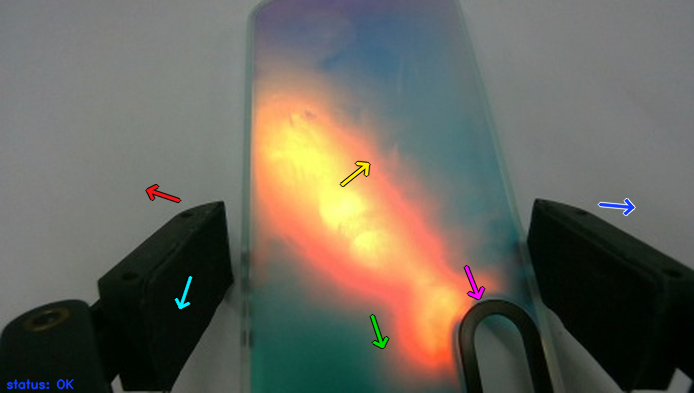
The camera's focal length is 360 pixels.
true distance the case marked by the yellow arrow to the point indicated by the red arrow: 2.7 inches
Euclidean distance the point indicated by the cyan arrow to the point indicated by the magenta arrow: 2.8 inches
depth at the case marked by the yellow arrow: 4.2 inches
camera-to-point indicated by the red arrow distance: 4.3 inches
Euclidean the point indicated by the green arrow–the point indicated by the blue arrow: 3.4 inches
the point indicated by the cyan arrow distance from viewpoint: 2.7 inches
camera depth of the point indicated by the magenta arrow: 3.7 inches
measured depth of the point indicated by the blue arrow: 4.2 inches
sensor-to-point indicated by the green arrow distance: 3.5 inches
